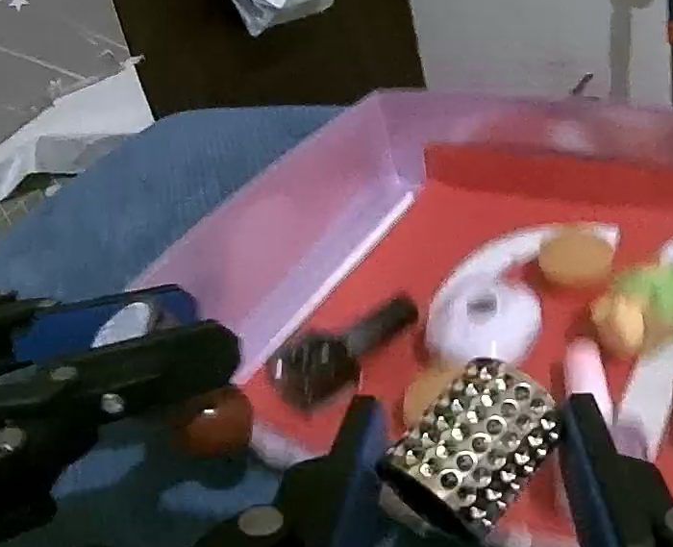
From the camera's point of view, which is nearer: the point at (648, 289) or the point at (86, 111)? The point at (648, 289).
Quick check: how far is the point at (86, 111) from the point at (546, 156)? 68.2 centimetres.
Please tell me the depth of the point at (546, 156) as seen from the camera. 32.2 centimetres.
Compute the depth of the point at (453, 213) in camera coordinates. 35.6 centimetres.
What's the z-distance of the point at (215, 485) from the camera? 24.9 centimetres.
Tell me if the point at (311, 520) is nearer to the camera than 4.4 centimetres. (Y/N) N.
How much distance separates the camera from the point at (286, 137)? 53.6 centimetres.
